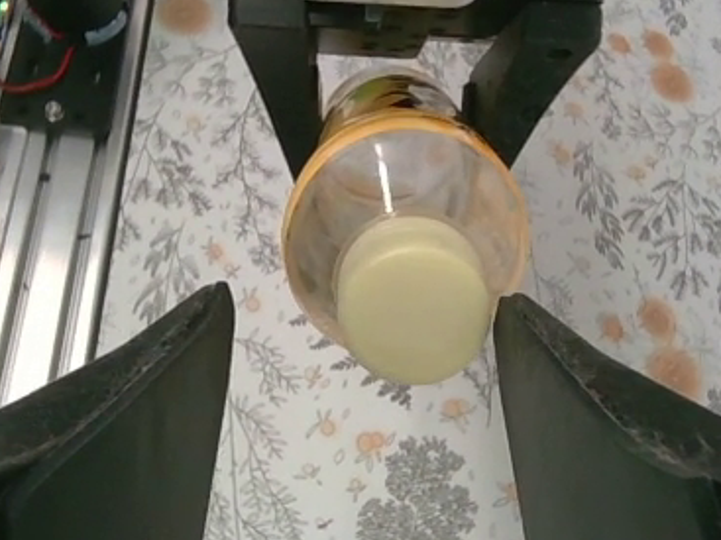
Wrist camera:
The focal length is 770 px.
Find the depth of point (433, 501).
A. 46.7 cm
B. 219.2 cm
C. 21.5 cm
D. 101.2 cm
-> A
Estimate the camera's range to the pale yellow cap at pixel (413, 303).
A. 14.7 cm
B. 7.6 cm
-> A
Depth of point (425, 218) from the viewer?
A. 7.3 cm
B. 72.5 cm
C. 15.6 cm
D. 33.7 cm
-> C
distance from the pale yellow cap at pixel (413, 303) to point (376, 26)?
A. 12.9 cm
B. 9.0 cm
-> A
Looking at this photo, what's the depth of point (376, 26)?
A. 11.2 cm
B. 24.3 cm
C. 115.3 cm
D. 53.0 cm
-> B
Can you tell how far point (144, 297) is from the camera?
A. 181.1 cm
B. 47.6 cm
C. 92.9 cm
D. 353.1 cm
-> B
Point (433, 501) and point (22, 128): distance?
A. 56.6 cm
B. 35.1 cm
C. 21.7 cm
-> B
